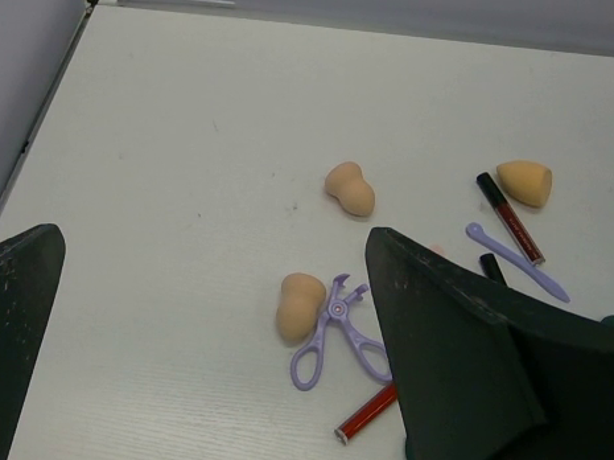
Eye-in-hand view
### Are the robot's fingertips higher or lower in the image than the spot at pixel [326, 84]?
Lower.

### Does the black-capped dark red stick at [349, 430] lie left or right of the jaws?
right

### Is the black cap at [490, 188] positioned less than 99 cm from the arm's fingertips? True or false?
True.

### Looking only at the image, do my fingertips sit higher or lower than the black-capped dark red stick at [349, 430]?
Higher.

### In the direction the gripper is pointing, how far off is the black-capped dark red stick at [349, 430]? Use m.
0.018

